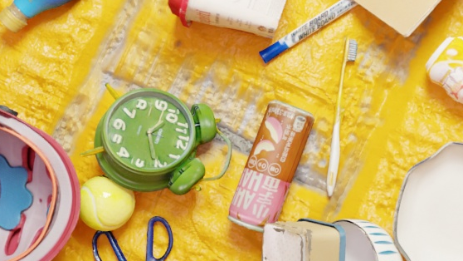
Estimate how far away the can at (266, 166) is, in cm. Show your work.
Endpoints: (292, 106), (247, 228)
Physical size: about 15.1 cm
Size in the image = sqrt((292 - 247)^2 + (228 - 106)^2) = 130 px
Focal length: about 760 px
Depth = focal length * physical size / size in the image = 760 * 15.1 / 130 = 88.3 cm
